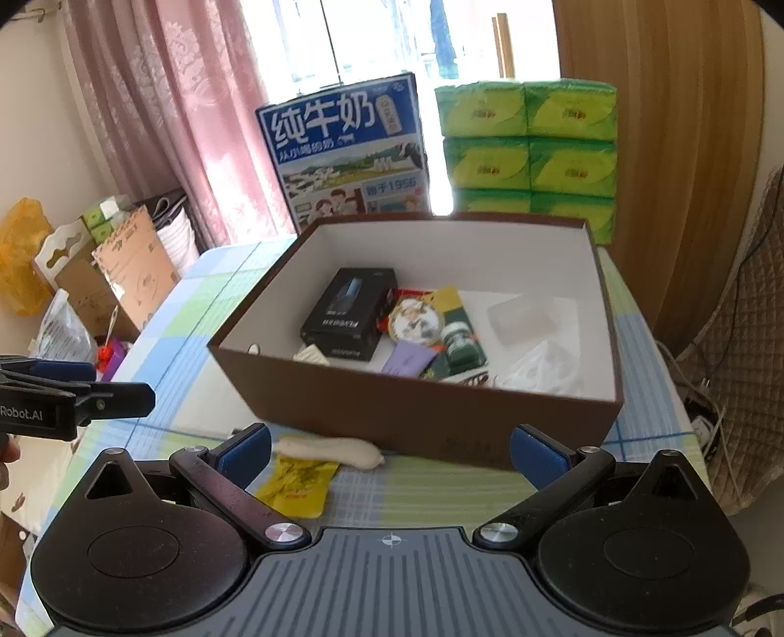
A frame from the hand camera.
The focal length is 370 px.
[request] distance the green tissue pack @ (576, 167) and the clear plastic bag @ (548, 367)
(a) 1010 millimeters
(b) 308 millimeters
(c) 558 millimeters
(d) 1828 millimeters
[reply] b
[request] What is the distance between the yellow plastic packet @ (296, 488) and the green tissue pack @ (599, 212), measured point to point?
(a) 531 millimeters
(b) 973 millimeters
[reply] a
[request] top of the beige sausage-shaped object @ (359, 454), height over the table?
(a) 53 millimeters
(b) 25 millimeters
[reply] b
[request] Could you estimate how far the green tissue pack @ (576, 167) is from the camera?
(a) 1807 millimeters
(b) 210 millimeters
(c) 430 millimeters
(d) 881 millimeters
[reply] c
